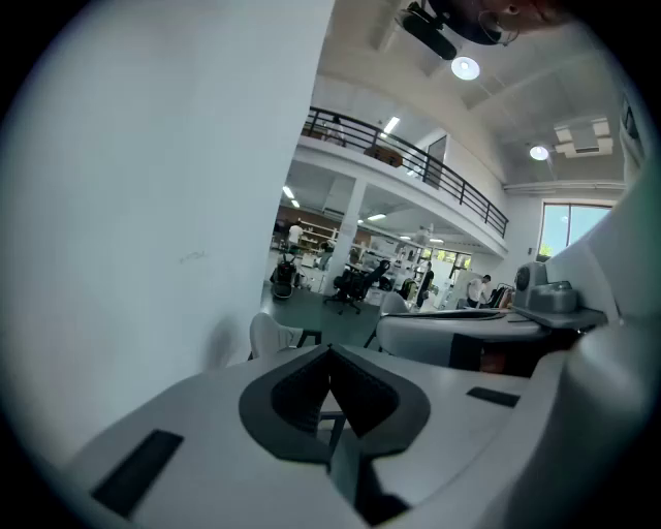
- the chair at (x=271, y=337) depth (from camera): 0.64 m
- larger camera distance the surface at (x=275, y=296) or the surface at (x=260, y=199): The surface at (x=275, y=296)
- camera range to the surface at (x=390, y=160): 3.02 m
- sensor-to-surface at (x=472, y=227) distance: 3.17 m
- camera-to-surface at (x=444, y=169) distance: 3.08 m
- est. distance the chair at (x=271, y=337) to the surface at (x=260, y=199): 0.65 m
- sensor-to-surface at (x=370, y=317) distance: 2.74 m
